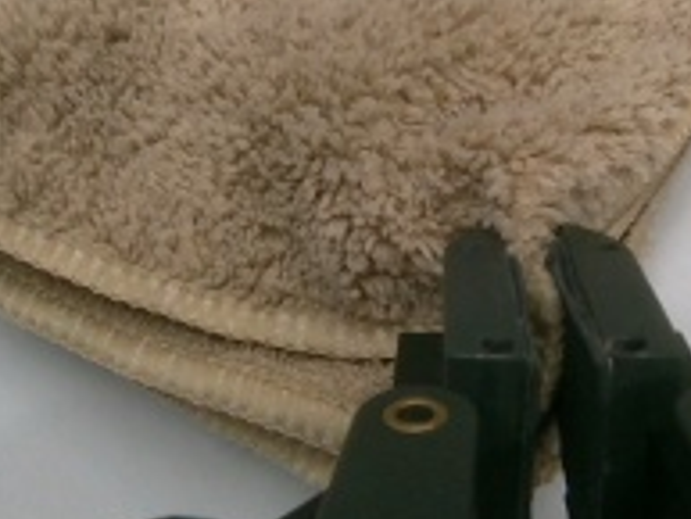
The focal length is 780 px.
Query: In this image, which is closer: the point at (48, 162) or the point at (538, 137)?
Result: The point at (538, 137), I think.
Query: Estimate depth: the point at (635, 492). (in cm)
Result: It's about 7.7 centimetres away.
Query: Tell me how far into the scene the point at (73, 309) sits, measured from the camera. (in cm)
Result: Depth: 16.9 centimetres.
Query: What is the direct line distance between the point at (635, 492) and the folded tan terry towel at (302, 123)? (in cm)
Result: My estimate is 10.7 centimetres.
